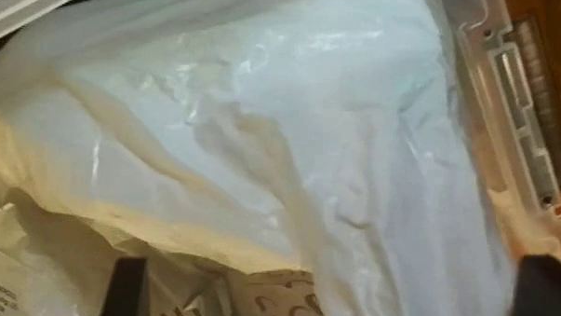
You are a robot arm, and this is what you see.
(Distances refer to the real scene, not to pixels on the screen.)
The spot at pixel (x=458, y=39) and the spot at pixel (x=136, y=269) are 26.7 cm apart.
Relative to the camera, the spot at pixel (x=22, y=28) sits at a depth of 36.5 cm.
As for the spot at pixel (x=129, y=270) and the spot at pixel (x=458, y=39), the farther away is the spot at pixel (x=458, y=39).
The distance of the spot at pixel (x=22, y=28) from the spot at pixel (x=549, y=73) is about 29.1 cm.
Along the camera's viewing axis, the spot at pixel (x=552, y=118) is 41.1 cm out.
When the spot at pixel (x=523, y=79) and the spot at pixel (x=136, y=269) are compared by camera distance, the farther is the spot at pixel (x=523, y=79).
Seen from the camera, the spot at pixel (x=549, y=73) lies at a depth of 39.8 cm.
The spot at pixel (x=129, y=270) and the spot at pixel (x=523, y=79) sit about 29.9 cm from each other.
